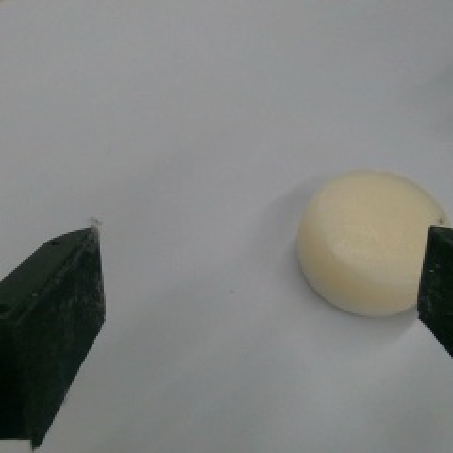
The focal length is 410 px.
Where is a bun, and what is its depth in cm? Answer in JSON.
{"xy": [367, 242], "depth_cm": 17.0}
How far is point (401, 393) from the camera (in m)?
0.168
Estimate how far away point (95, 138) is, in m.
0.243
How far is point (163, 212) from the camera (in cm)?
21.5
